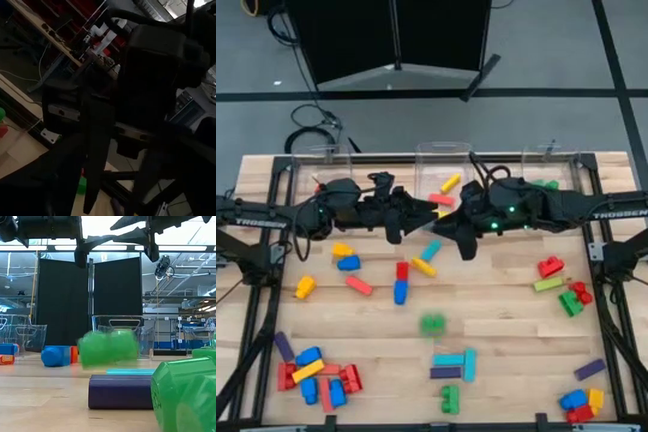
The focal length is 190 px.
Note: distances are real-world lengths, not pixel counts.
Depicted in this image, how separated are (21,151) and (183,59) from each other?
0.47 m

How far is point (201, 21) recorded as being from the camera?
18.7 cm

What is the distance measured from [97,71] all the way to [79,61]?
0.26 metres

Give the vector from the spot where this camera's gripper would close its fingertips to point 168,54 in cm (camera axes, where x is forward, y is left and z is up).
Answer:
(3.4, -3.3, 6.0)

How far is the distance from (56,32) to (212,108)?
12.120 feet

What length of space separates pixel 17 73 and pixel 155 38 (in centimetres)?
280.2

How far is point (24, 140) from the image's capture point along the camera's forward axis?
1.740 ft

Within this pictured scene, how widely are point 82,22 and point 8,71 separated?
162.8cm

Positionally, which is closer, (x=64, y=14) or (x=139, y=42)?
(x=139, y=42)

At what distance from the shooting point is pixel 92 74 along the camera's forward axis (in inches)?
101.94

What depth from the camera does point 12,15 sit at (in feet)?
10.98

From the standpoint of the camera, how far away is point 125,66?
0.16 meters

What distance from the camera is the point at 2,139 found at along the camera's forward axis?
47.8 cm

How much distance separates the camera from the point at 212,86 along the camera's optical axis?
4404 mm

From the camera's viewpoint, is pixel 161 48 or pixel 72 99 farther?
pixel 72 99

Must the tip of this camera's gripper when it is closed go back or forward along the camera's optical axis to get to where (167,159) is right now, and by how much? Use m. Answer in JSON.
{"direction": "forward", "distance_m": 0.031}

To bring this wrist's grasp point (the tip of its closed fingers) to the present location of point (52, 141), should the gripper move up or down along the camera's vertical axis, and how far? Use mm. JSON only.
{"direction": "down", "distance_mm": 81}

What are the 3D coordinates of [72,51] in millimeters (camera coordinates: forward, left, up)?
(2619, 478, 752)

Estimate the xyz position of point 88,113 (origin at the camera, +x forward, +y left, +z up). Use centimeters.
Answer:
(15.6, 1.6, -0.4)

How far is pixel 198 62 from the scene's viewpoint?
15.3 cm

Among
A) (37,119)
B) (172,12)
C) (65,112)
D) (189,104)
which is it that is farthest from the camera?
(189,104)

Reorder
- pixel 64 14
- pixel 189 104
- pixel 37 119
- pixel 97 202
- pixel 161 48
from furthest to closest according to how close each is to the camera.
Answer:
pixel 189 104
pixel 64 14
pixel 37 119
pixel 97 202
pixel 161 48

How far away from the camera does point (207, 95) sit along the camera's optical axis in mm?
4433

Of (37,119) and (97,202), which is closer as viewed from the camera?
(97,202)

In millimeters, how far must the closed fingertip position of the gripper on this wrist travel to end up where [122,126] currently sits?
65

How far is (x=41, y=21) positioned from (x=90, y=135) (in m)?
2.96

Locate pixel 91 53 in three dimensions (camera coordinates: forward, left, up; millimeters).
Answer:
(2538, 214, 713)
